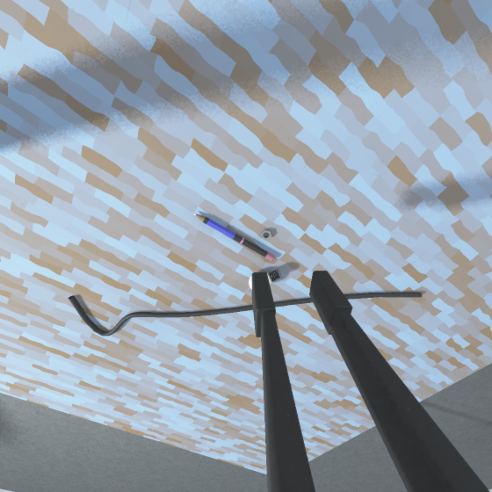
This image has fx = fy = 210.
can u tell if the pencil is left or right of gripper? Left
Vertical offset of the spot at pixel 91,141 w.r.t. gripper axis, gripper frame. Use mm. 78 mm up
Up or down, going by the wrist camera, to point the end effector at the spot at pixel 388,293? Down
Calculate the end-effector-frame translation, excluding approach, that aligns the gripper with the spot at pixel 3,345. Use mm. 361 mm to the left and 179 mm down
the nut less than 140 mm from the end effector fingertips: Yes
